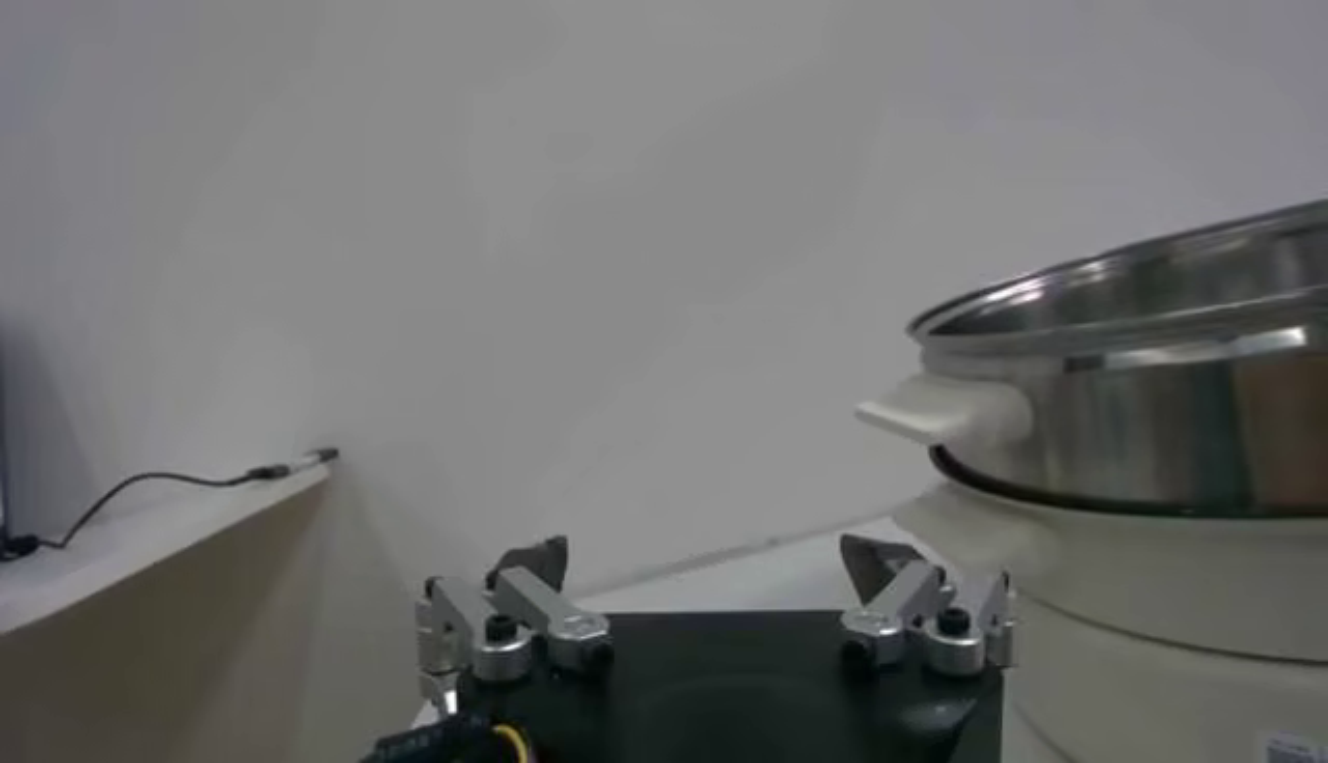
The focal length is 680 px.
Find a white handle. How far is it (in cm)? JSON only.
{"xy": [947, 411], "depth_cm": 28.7}
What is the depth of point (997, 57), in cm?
62.3
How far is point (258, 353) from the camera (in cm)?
68.4
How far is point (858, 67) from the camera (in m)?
0.628
